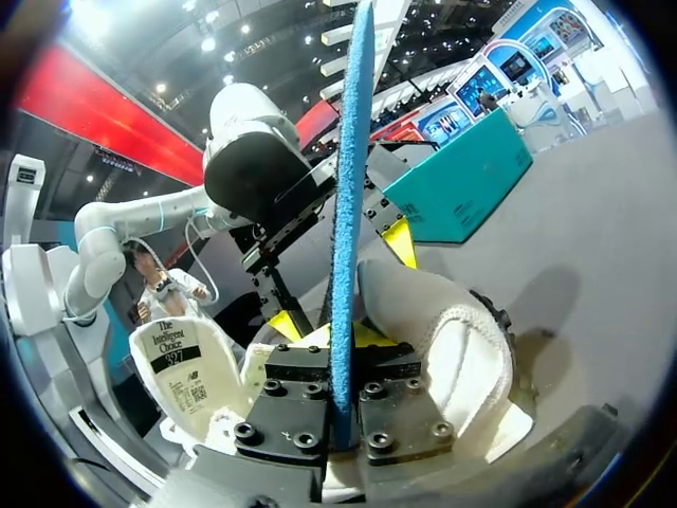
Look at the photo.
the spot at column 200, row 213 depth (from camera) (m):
0.576
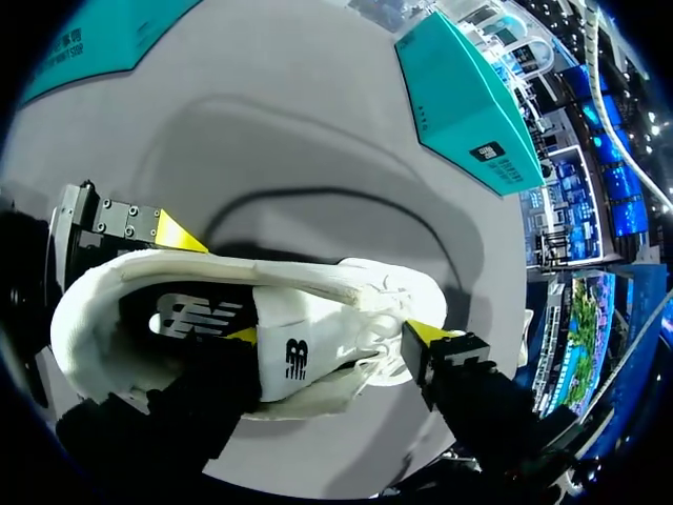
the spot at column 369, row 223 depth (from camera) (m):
0.235
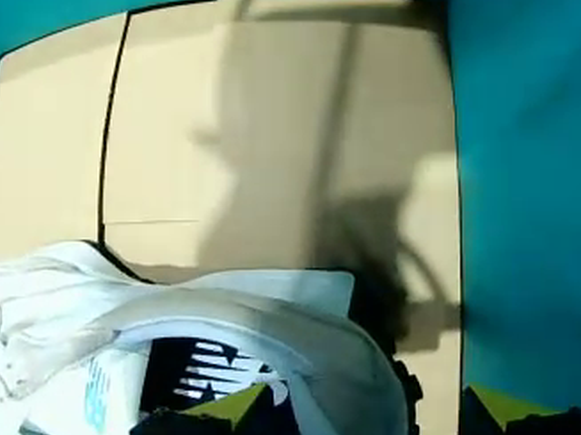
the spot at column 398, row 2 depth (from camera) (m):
0.206
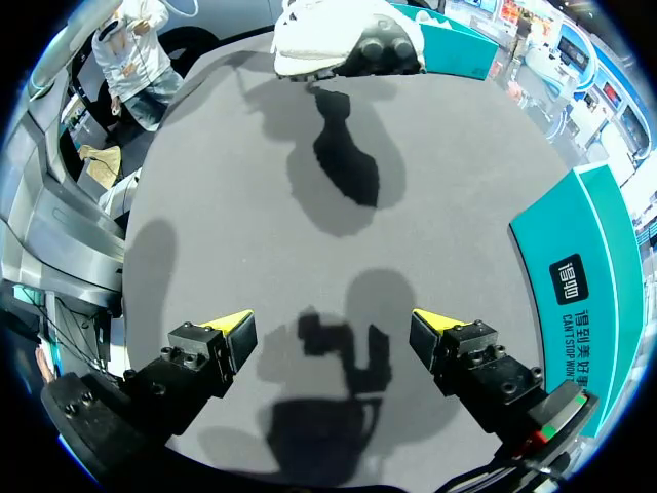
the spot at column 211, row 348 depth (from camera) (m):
0.063
